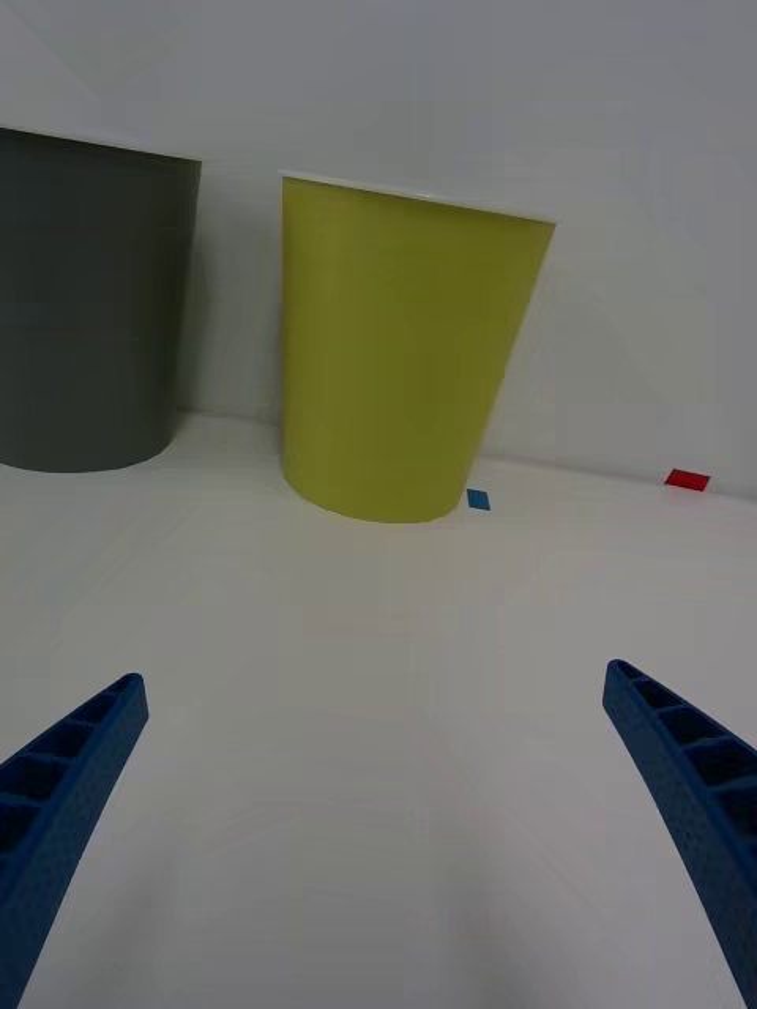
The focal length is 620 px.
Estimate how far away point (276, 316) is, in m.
0.58
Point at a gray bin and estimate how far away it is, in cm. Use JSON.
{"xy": [87, 309], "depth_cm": 41.7}
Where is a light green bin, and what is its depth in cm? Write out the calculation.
Location: (401, 371)
Edge pixels: (360, 519), (419, 198)
Size in pixels = sqrt((419 - 360)^2 + (519 - 198)^2) = 326 px
Real size ≈ 22.8 cm
Depth = focal length * real size / size in pixels = 620 * 22.8 / 326 = 43.4 cm
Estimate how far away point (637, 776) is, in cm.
29.6
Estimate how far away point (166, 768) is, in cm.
25.9
